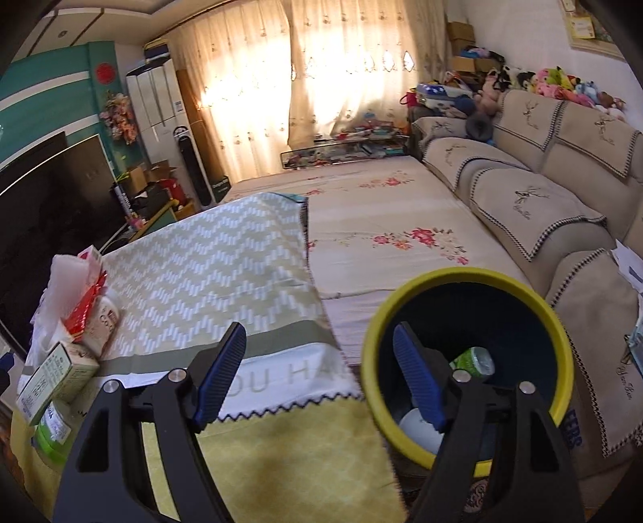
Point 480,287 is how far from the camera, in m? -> Looks like 0.254 m.
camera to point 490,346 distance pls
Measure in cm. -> 27.0 cm, roughly.
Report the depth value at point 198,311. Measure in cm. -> 22.4 cm.
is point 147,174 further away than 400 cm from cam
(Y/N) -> N
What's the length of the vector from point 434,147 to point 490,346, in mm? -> About 1672 mm, straight-line.
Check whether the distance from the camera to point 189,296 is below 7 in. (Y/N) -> N
